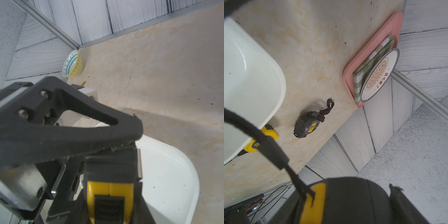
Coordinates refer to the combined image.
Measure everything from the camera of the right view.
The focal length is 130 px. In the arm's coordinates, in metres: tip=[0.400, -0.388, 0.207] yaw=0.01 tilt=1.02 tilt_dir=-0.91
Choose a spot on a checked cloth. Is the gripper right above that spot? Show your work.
Checked cloth: at (357, 87)
Spot straight below the gripper: (229, 54)
Offset right in the image ≈ 0.197 m
Offset up in the image ≈ -0.226 m
Image right, in the arm's axes = (cos(yaw), sin(yaw)) = (cos(0.01), sin(0.01)) = (1.000, 0.010)
Image up, in the arm's axes = (-sin(yaw), cos(yaw)) = (-0.010, 1.000)
Move = offset right × image right + offset up × image up = 0.197 × (1.000, 0.010) + (-0.226) × (-0.010, 1.000) = (0.199, -0.224) m
Target = tip + move = (0.400, -0.388) + (0.199, -0.224) = (0.599, -0.612) m
Length of the move = √(0.199² + (-0.224)²) = 0.300 m
Lined up (within 0.02 m)? 0.300 ≥ 0.02, so no
